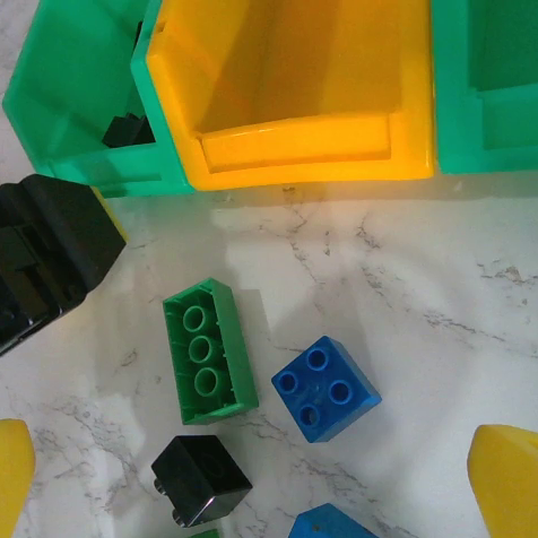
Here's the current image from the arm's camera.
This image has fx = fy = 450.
fingertips to the blue lego located at [322, 387] along approach axis (cm)	7.5
lateral move to align with the green lego located at [211, 367] (cm)	left by 1.9
left or right from the fingertips to the blue lego located at [322, 387]	right
jaw tips to the green lego located at [211, 367] forward along the tool axis (cm)	10.0
